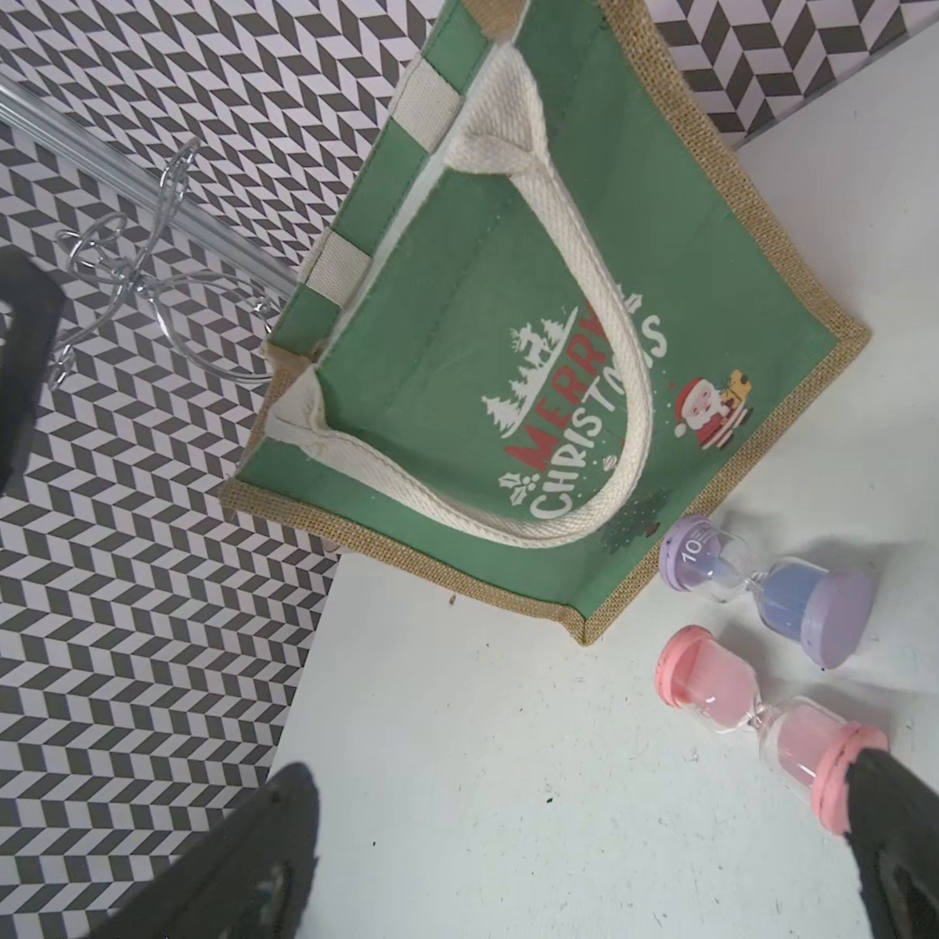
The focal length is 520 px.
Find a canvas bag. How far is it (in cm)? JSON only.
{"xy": [493, 326], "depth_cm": 21.6}
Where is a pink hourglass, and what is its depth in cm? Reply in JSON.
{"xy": [763, 714], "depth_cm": 25.9}
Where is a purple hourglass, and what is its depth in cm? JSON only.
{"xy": [747, 581], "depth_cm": 29.0}
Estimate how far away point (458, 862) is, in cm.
37.2
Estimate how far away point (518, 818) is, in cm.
35.0
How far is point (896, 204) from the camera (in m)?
0.325
